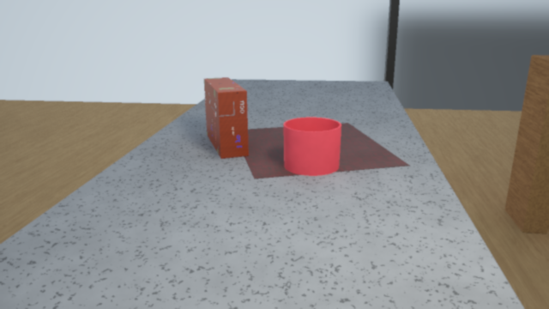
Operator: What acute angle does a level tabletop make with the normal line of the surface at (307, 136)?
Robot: 1 degree.
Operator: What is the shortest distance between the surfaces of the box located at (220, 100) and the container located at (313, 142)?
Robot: 7 cm.
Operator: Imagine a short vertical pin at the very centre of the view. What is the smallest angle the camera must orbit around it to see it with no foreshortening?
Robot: 19 degrees.
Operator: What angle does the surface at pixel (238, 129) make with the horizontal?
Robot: 90 degrees.
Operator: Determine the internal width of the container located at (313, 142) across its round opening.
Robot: 8 cm.
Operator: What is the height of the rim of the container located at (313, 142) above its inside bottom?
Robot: 6 cm.
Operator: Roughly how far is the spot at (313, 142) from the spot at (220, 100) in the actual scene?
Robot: 16 cm.
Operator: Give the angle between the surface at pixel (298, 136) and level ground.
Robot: 90 degrees.
